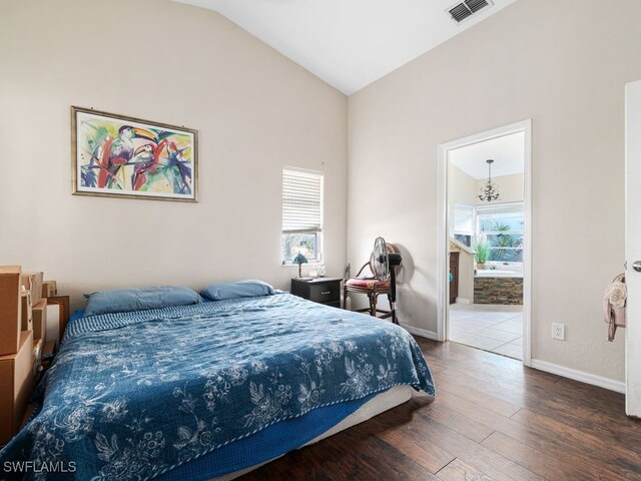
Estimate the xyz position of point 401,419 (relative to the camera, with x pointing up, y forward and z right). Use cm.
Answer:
(-111, 206, 50)

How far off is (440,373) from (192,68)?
3.85 metres

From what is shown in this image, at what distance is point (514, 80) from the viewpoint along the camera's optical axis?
117 inches

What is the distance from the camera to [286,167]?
4.21 metres

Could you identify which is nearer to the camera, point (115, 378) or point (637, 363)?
point (115, 378)

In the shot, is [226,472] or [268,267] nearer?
[226,472]

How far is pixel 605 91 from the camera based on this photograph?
247cm

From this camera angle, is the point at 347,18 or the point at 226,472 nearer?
the point at 226,472

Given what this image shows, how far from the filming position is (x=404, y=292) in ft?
13.3

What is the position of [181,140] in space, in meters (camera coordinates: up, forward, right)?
(1.04, 3.43, -1.44)

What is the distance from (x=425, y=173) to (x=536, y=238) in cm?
136

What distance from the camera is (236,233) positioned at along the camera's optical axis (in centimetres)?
379

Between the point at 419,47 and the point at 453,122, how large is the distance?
97 centimetres

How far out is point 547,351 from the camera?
9.13 ft

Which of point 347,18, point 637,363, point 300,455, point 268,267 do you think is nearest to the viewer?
point 300,455

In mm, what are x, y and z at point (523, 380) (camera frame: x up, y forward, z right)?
(-1103, 2609, 1602)

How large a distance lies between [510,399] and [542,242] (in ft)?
4.38

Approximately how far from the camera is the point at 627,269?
210cm

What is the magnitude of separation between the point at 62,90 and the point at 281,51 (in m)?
2.40

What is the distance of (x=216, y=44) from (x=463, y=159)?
4.95 meters

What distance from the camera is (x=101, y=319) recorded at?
2.41 metres

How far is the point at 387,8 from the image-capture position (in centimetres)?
316

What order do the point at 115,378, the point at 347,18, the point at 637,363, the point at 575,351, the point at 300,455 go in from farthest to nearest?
the point at 347,18, the point at 575,351, the point at 637,363, the point at 300,455, the point at 115,378
